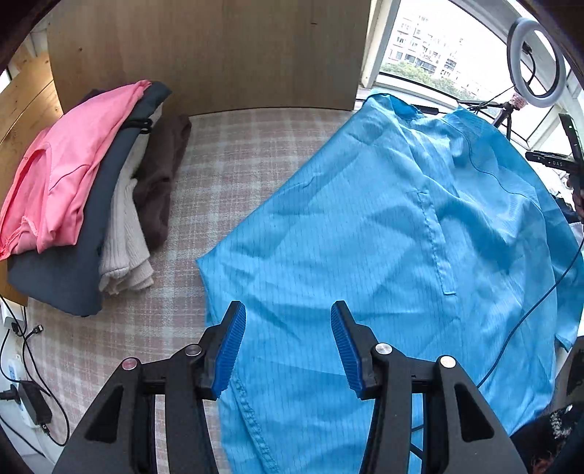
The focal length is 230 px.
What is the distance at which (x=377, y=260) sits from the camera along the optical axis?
0.254 meters

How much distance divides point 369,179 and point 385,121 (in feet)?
0.424

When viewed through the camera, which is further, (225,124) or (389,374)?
(225,124)

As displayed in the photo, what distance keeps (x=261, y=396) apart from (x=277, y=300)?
0.339ft

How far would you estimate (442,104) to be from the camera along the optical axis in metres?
0.466

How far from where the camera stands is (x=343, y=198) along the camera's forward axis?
0.926ft

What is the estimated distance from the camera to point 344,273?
0.246 metres

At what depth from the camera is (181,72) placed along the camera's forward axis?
0.265 meters

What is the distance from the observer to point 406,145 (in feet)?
1.001

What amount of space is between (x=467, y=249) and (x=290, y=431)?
350 mm

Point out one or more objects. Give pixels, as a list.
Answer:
- black bar [551, 162]

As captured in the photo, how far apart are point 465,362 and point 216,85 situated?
0.574 metres

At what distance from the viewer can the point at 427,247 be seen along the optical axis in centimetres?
26.2

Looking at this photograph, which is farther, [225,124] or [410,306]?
[225,124]

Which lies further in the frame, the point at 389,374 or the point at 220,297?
the point at 220,297

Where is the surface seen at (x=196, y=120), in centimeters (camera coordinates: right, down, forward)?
(-16.8, -22.2, 33.3)

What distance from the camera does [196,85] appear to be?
0.964 feet

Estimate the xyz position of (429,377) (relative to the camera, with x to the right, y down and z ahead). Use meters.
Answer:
(0.052, 0.049, 0.060)
